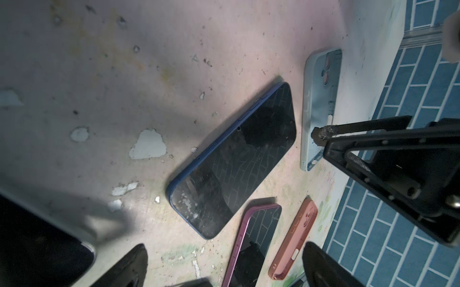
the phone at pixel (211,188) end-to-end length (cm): 14.7
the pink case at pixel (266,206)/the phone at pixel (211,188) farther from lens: pink case
